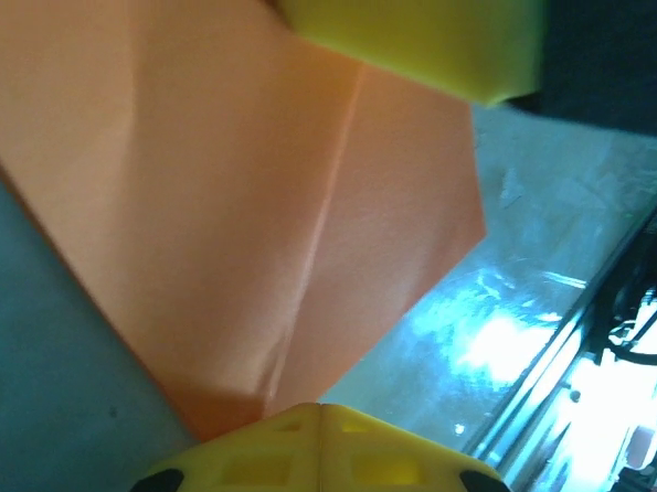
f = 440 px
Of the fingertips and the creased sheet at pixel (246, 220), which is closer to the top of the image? The creased sheet at pixel (246, 220).
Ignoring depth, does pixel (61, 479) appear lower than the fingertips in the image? Yes.
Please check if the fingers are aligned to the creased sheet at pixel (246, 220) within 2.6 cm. No.
